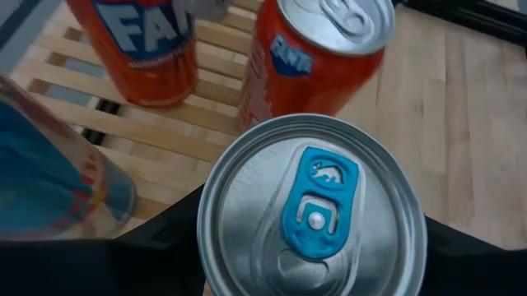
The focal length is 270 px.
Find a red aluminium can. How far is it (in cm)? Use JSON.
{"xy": [321, 39], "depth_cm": 10.5}
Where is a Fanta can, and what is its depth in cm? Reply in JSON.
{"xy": [140, 30], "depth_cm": 13.2}
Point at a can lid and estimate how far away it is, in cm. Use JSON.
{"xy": [347, 25], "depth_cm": 10.9}
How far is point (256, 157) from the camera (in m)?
0.07
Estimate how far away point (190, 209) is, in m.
0.08
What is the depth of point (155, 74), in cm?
16.6
